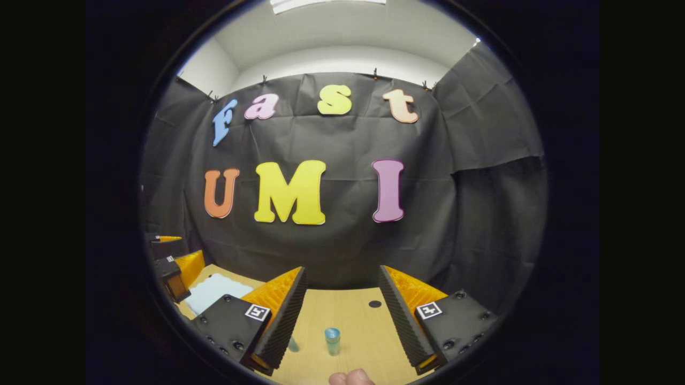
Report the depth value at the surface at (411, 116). 817 mm.
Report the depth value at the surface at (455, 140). 780 mm.
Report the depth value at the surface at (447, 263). 805 mm.
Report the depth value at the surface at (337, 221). 759 mm.
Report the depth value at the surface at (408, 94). 825 mm.
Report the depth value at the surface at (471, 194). 732 mm.
